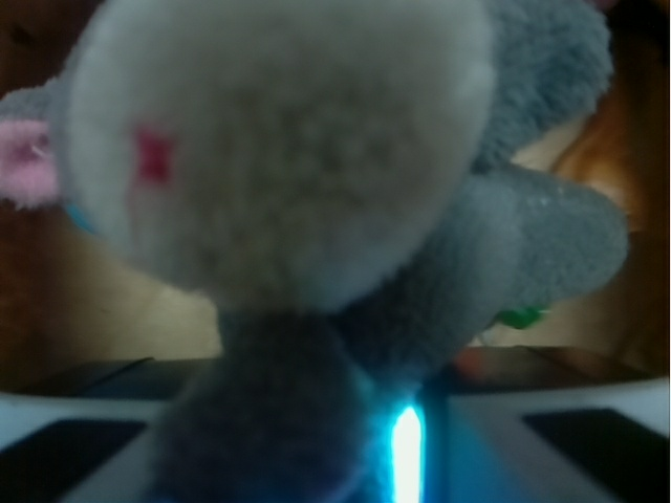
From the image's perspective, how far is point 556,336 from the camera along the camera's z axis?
0.155 meters

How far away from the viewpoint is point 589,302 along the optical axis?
0.505ft

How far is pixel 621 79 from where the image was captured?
14.1 cm

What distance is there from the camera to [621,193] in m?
0.137
